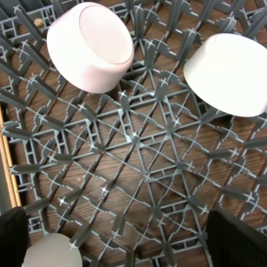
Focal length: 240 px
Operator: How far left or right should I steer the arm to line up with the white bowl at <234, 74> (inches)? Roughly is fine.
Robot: 5 right
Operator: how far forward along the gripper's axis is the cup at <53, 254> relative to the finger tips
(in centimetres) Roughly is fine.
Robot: 13
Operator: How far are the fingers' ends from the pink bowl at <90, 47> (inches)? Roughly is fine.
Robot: 9
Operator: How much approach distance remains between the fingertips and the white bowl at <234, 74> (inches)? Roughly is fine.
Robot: 8
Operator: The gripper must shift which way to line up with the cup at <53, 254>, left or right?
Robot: left
